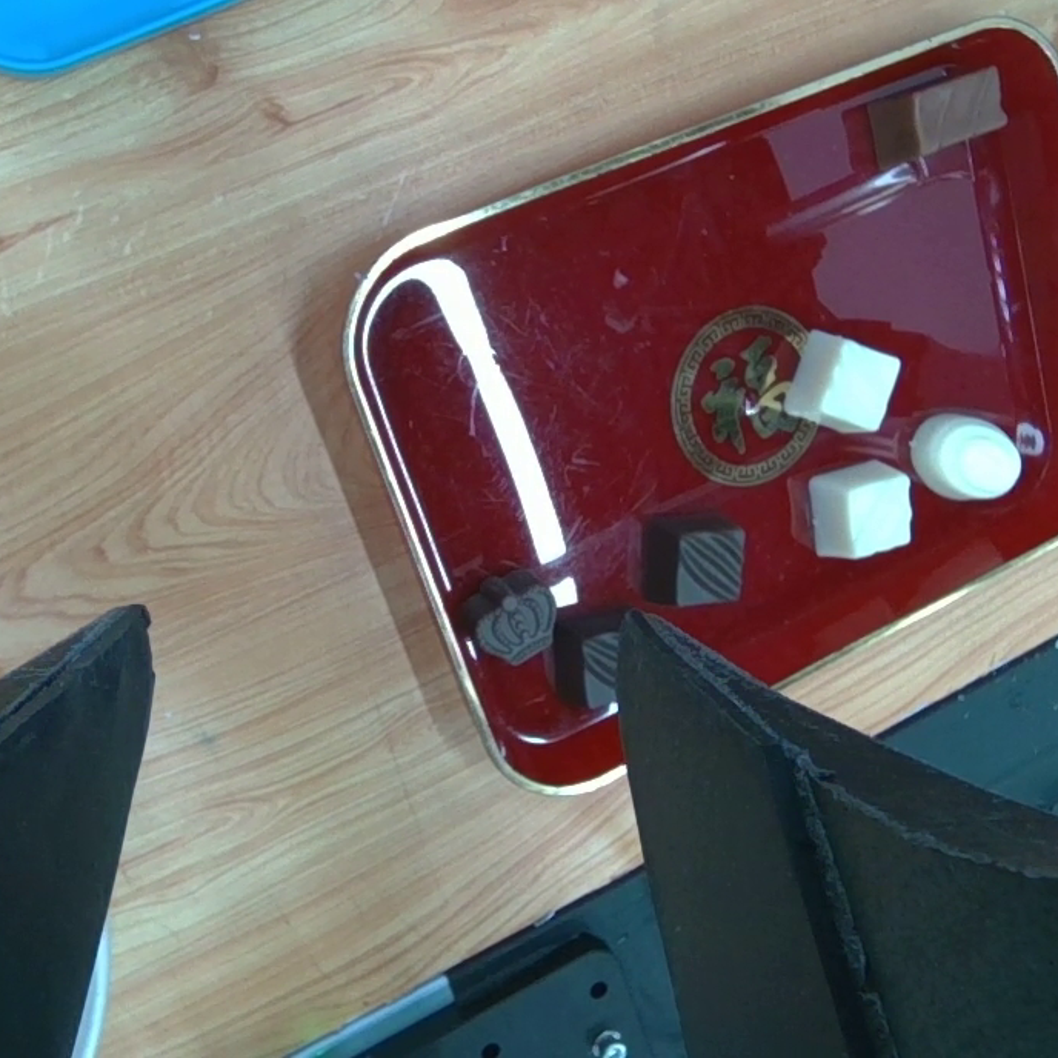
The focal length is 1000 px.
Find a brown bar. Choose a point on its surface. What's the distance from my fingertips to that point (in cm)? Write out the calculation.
Where the fingertips would meet: at (382, 641), depth ~ 14.9 cm
Brown bar: at (937, 117), depth ~ 29.0 cm
Forward = object depth - fingertip depth = 29.0 - 14.9 = 14.1 cm
Right of the fingertips ~ 16.2 cm
Down from the fingertips ~ -13.5 cm
Total distance = sqrt(forward**2 + right**2 + down**2) = sqrt(14.1**2 + 16.2**2 + (-13.5)**2) = 25.4 cm
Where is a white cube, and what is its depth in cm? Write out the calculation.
Pixel: (841, 386)
Edge pixels: (796, 369), (890, 399)
Apparent span = sqrt((890 - 796)**2 + (399 - 369)**2) = 99 px
Real span ~ 2.9 cm
Distance = focal length * real span / apparent span = 1000 * 2.9 / 99 = 29.3 cm
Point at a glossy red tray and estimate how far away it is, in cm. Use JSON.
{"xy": [540, 337], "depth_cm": 28.4}
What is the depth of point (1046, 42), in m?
0.292
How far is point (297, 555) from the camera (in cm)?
27.9
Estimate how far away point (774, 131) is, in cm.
29.2
